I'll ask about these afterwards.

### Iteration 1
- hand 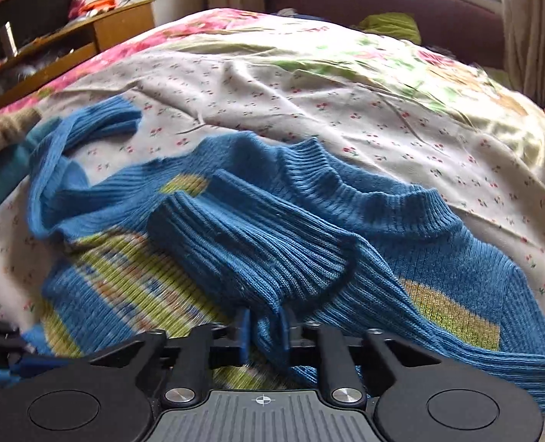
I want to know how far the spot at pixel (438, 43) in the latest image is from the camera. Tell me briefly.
127.5 centimeters from the camera.

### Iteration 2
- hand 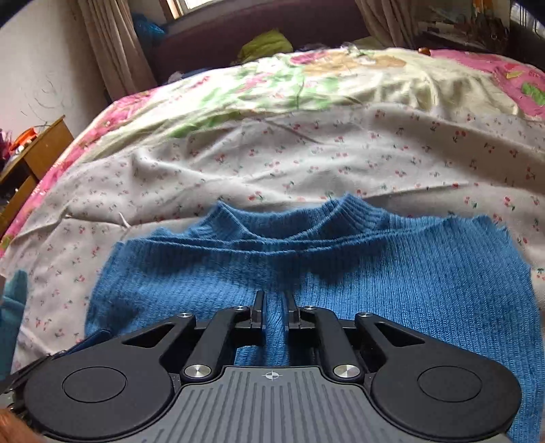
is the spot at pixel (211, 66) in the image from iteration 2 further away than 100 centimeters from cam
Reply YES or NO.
YES
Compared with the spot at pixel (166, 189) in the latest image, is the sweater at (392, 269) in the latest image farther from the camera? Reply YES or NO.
NO
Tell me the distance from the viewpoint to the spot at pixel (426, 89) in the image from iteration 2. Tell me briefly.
Somewhere near 32.1 centimeters.
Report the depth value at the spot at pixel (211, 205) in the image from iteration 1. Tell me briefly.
About 20.5 centimeters from the camera.
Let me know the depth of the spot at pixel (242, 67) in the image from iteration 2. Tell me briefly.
That's 73.2 centimeters.
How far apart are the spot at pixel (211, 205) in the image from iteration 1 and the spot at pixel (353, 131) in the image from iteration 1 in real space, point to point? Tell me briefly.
Best guess: 19.5 centimeters.
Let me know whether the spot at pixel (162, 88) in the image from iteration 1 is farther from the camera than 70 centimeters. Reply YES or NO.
NO
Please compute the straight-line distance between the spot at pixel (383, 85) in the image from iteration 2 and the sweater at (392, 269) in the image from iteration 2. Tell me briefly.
That's roughly 36.1 centimeters.
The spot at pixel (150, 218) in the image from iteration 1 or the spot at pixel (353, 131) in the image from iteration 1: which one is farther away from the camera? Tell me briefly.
Probably the spot at pixel (353, 131) in the image from iteration 1.
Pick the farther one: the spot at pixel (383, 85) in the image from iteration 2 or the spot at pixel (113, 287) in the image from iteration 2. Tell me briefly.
the spot at pixel (383, 85) in the image from iteration 2
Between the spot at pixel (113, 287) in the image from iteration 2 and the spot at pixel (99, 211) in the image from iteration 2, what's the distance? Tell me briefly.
Approximately 18.2 centimeters.
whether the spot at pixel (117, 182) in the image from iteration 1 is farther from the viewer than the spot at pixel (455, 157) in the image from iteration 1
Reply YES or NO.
NO
